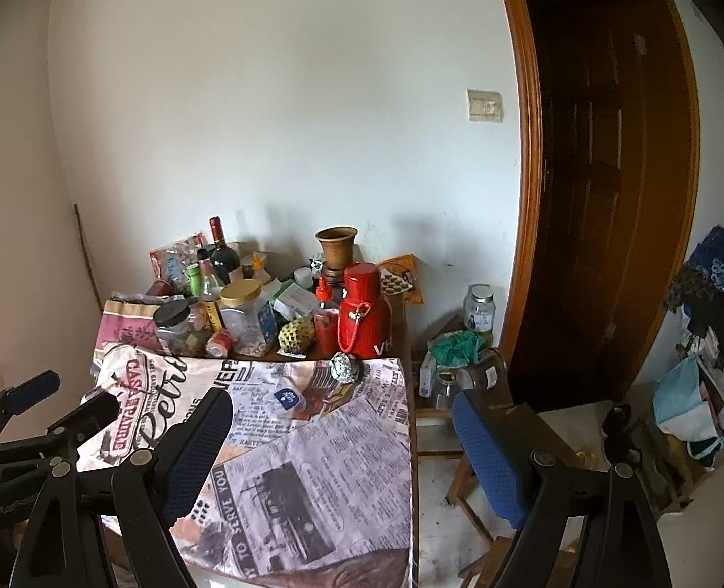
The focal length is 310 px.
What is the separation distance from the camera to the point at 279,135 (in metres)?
0.686

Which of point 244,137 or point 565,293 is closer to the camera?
point 244,137

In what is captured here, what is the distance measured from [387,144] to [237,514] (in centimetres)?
79.7

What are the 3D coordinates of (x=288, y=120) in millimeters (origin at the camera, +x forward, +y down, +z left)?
(667, -430, 173)

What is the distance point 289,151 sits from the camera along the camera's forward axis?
70.8cm

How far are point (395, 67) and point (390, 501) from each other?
845mm

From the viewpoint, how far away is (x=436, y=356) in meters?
0.810

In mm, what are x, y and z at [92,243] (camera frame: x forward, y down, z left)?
(831, -211, 1003)

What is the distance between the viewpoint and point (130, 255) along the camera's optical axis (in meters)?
0.856

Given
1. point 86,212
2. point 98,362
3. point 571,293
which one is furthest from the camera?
point 571,293

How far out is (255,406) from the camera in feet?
1.697

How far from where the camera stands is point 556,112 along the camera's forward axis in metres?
1.200

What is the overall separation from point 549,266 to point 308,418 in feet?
5.555

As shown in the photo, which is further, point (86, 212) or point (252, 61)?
point (86, 212)

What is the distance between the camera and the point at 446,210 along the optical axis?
2.527 feet

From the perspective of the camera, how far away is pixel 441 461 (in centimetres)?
105.6

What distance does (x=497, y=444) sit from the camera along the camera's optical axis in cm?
7.9

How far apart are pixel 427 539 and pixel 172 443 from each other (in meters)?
1.094

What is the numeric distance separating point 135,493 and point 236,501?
16.16 inches

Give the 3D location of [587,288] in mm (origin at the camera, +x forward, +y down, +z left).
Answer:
(1326, -48, -1189)

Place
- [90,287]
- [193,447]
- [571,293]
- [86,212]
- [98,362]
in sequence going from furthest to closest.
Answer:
1. [571,293]
2. [90,287]
3. [86,212]
4. [98,362]
5. [193,447]

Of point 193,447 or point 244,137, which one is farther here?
point 244,137

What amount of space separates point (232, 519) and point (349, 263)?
19.70 inches
